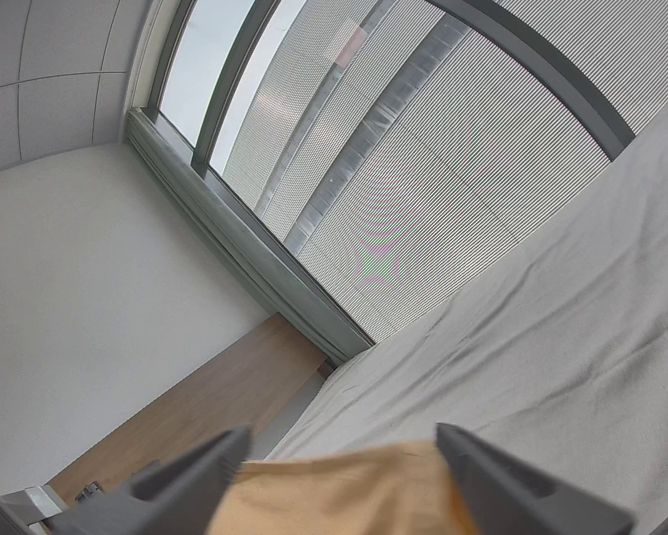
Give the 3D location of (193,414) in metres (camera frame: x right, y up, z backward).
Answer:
(-0.587, -0.589, -0.877)

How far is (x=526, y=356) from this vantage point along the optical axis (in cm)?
30.8

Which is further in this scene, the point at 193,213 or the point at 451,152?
the point at 193,213

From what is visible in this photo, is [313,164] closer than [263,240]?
Yes

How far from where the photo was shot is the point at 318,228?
133.9 centimetres

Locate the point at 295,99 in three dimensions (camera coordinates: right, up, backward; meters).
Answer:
(-0.192, 0.831, -1.164)

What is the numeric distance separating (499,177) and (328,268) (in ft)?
2.989

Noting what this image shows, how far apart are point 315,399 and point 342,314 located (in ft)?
1.560

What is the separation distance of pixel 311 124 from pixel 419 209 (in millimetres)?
653

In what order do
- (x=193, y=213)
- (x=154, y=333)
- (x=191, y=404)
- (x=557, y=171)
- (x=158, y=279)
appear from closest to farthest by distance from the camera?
(x=557, y=171) < (x=191, y=404) < (x=154, y=333) < (x=158, y=279) < (x=193, y=213)

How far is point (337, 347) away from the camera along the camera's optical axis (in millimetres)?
1316

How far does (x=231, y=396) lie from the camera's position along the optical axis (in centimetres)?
101.4

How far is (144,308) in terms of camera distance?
111.6cm

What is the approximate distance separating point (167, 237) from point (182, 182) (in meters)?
0.362

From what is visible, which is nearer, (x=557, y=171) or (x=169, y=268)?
(x=557, y=171)

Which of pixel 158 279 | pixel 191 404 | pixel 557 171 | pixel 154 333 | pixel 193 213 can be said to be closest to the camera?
pixel 557 171

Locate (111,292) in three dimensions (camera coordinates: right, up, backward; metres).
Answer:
(-1.133, -0.097, -1.060)

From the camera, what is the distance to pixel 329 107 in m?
1.094

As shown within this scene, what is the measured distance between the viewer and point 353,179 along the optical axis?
3.778 feet

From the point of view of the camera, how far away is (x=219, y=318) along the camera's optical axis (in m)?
1.321

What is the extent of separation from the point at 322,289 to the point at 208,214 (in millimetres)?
813

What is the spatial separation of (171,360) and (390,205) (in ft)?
3.983

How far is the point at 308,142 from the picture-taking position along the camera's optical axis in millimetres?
1206
